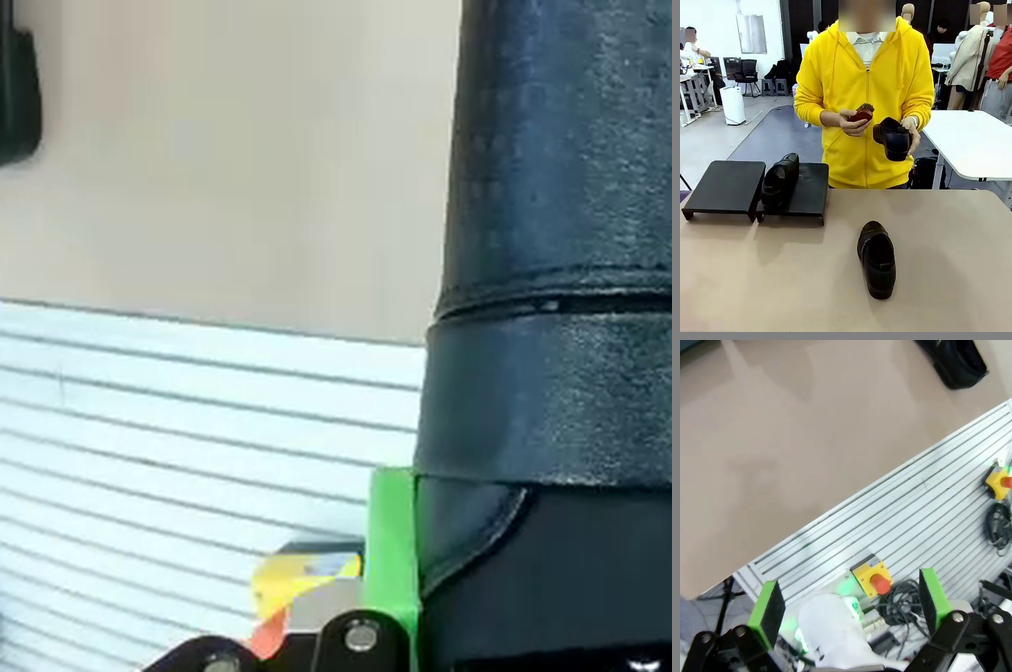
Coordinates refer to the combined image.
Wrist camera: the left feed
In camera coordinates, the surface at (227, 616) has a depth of 75.2 cm.
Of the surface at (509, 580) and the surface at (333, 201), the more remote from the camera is the surface at (333, 201).
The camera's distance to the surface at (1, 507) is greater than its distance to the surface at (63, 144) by 32.7 cm.
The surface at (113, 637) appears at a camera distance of 82.4 cm.
